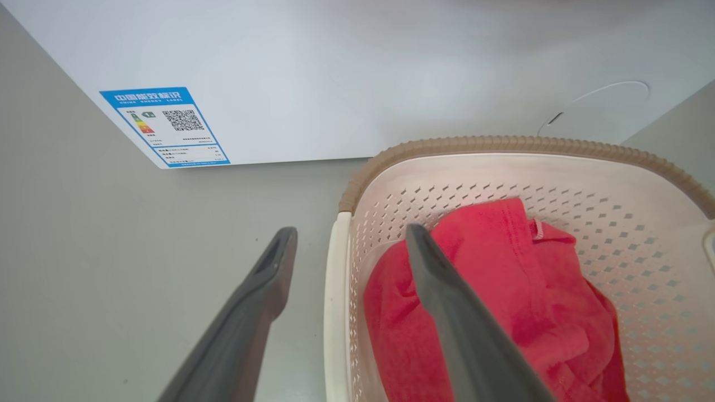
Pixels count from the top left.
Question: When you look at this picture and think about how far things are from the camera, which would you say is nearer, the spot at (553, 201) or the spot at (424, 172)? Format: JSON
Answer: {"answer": "spot at (424, 172)"}

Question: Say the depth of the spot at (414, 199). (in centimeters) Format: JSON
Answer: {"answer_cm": 23.7}

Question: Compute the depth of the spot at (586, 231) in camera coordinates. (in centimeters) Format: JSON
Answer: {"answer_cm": 25.3}

